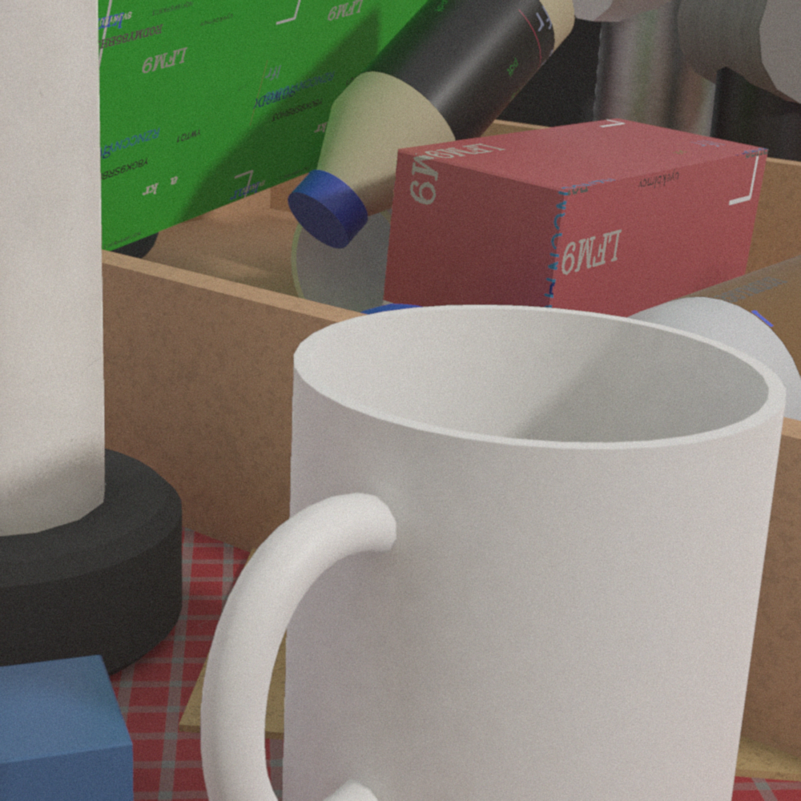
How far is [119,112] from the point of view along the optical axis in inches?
22.20

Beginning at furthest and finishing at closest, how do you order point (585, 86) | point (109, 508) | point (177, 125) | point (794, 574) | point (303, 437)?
1. point (585, 86)
2. point (177, 125)
3. point (109, 508)
4. point (794, 574)
5. point (303, 437)

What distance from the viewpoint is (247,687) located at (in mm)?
220

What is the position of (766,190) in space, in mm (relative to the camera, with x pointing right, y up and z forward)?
(179, 103, 712)

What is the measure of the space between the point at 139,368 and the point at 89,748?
0.18 meters

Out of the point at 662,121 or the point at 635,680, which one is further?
the point at 662,121

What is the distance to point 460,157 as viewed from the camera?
0.51 m

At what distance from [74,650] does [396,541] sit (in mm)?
126

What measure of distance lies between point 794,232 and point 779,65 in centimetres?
12.9

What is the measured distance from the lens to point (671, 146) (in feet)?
1.90

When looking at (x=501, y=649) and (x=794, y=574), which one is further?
(x=794, y=574)

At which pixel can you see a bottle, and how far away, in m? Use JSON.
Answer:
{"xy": [423, 101], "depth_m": 0.566}

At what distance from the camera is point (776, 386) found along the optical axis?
264mm

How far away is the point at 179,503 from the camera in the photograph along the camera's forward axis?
372 millimetres

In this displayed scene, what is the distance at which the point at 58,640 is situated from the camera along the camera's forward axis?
13.07 inches

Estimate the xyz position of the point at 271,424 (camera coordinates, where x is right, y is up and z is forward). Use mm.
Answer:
(-36, -7, 405)

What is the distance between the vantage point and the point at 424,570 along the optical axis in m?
0.24

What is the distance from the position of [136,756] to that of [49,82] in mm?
147
